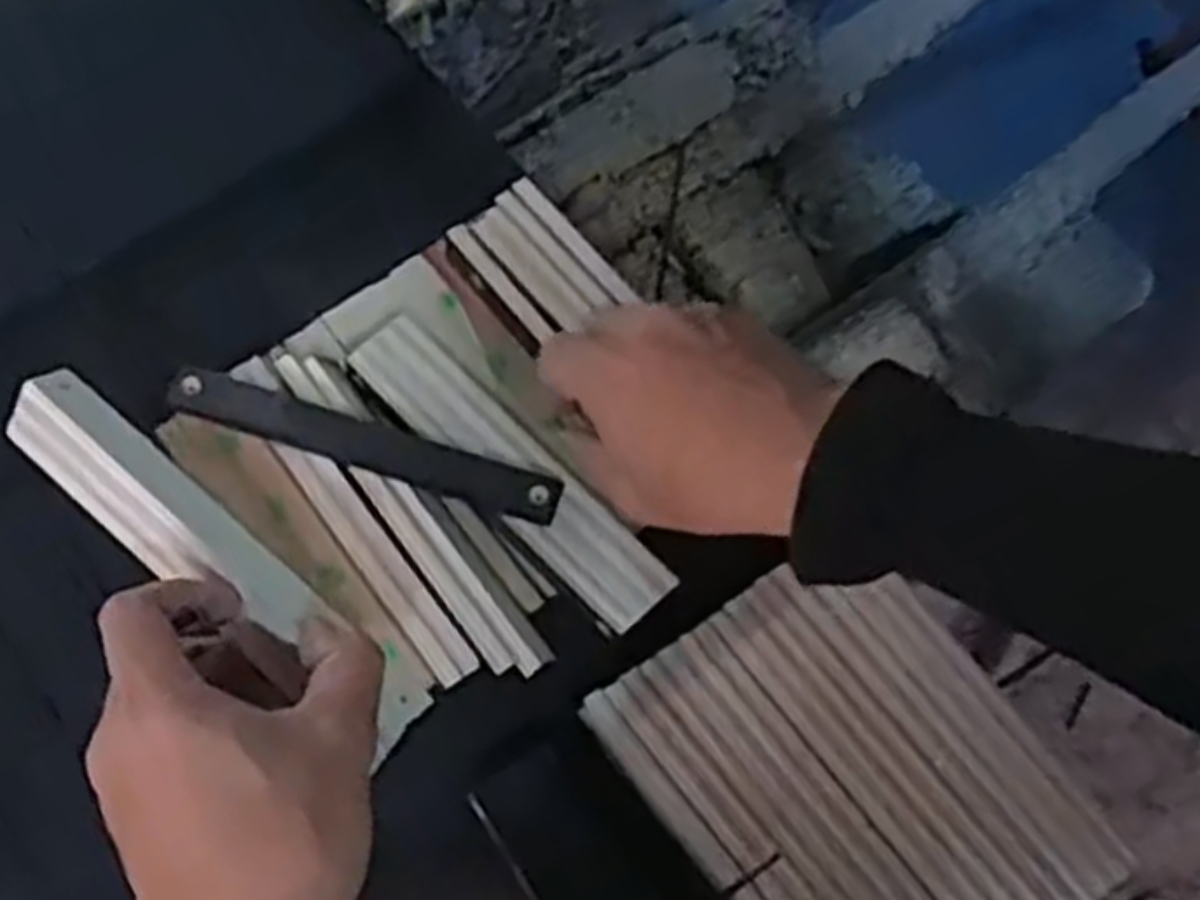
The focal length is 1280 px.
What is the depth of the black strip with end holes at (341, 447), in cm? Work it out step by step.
Opposite edges: (175, 384), (558, 507)
True size ≈ 17.0 cm
Size in pixels = √((558 − 175)² + (507 − 384)²) = 402 px
Distance = focal length × true size / size in pixels = 1280 × 17.0 / 402 = 54.1 cm
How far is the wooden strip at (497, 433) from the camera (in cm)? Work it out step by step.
Opposite edges: (374, 334), (648, 609)
True size ≈ 16.5 cm
Size in pixels = √((648 − 374)² + (609 − 334)²) = 388 px
Distance = focal length × true size / size in pixels = 1280 × 16.5 / 388 = 54.4 cm
